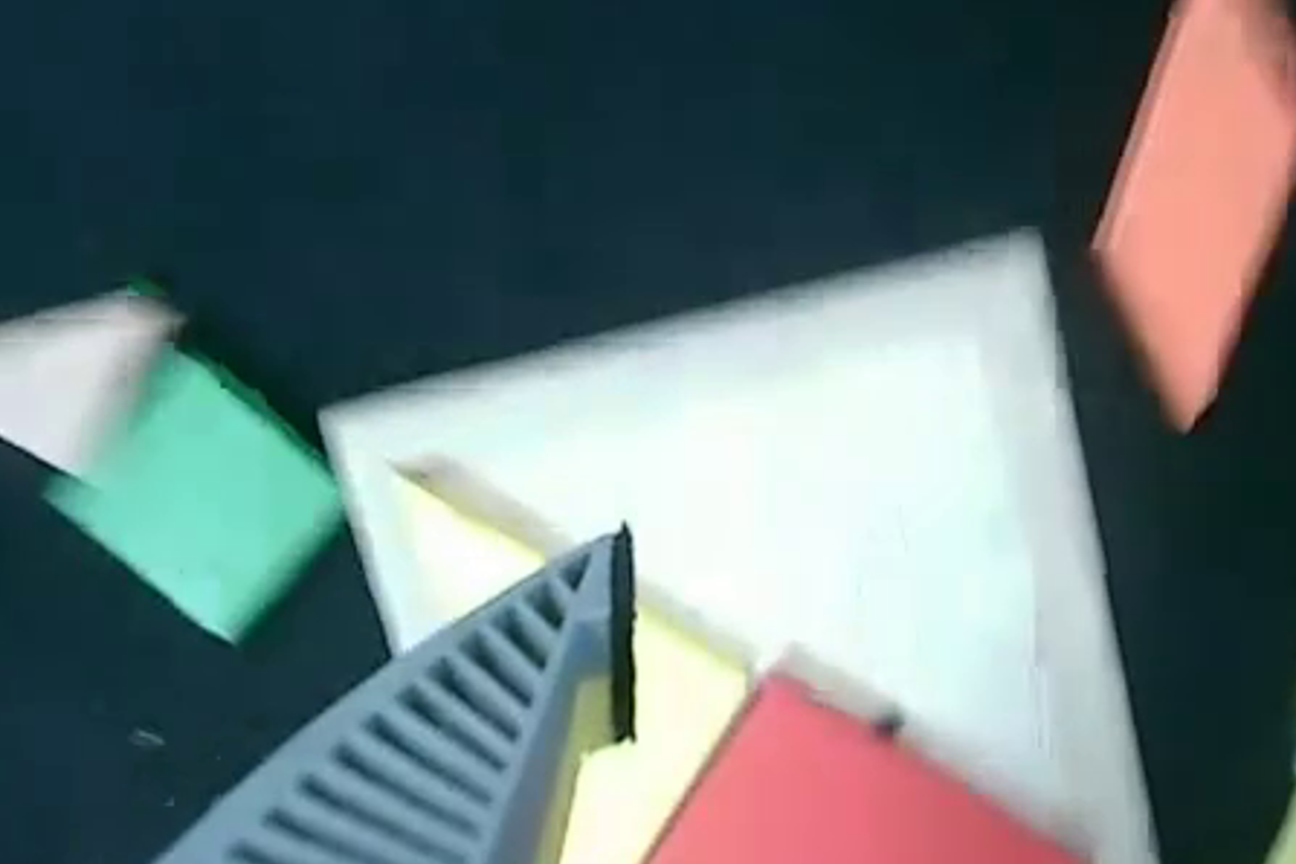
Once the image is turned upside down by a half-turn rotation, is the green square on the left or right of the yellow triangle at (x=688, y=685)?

right

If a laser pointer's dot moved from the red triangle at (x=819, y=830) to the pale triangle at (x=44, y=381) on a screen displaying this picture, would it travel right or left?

left

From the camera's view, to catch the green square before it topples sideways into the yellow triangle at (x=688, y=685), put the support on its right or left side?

right

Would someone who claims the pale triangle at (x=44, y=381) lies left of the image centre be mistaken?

no

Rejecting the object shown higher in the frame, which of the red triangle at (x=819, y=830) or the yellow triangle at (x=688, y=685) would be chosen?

the red triangle

